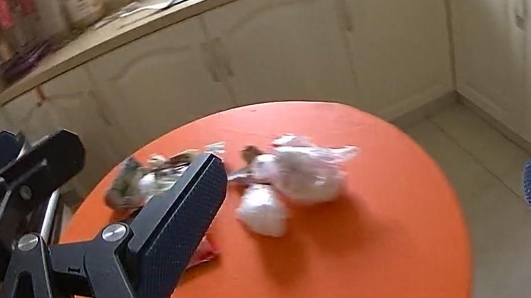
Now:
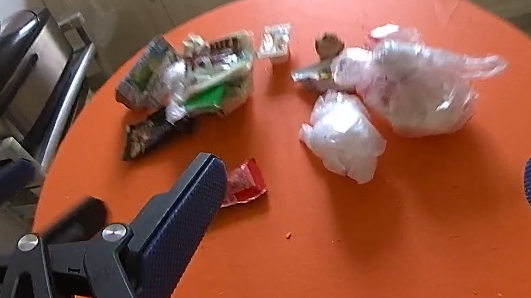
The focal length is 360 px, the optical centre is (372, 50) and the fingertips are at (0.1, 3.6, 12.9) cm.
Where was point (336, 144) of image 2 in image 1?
[257, 214]
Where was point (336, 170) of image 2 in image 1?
[260, 231]
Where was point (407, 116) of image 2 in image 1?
[301, 192]
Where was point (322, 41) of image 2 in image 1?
[246, 151]
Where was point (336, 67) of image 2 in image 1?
[254, 168]
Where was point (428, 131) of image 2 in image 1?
[316, 200]
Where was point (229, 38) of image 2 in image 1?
[182, 154]
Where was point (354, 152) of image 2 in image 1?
[269, 217]
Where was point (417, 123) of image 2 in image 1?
[307, 196]
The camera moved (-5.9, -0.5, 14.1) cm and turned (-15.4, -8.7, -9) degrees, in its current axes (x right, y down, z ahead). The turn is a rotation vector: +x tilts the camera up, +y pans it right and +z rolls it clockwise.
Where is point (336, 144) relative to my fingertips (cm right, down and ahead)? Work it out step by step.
In image 1: (257, 214)
Lens distortion: too large to triangulate
Depth ≈ 22.2 cm
Right of the camera ≈ -2.3 cm
Down from the camera ≈ 6.0 cm
Offset = (right, down, depth) - fingertips = (-2.3, 6.0, 22.2) - (0.1, 3.6, 12.9) = (-2.4, 2.4, 9.3) cm
Between the fingers? no
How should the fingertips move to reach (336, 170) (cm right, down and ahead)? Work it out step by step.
In image 1: (260, 231)
Lens distortion: too large to triangulate
Depth ≈ 23.0 cm
Right of the camera ≈ -2.4 cm
Down from the camera ≈ 8.0 cm
Offset = (right, down, depth) - fingertips = (-2.4, 8.0, 23.0) - (0.1, 3.6, 12.9) = (-2.5, 4.4, 10.1) cm
Between the fingers? no
